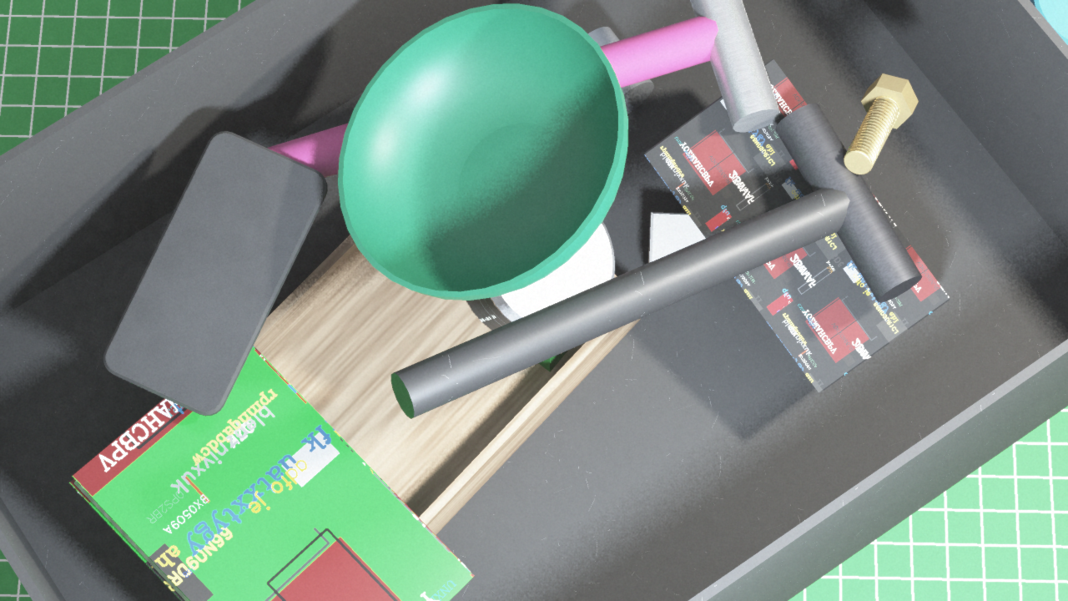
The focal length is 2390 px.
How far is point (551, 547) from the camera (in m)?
1.34
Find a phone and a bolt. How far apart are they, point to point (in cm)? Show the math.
Phone: pixel (215, 273), depth ≈ 128.5 cm
Bolt: pixel (879, 119), depth ≈ 128.0 cm
Offset in the image plane ≈ 36.5 cm
Depth offset = 128.5 − 128.0 = 0.5 cm
Distance = √(offset in the image plane² + depth offset²) = √(36.5² + 0.5²) = 36.5 cm
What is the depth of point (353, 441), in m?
1.36
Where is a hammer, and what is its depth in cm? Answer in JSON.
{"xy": [685, 273], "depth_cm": 122.9}
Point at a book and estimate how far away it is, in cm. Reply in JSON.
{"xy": [263, 505], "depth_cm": 128.0}
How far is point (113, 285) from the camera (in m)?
1.40
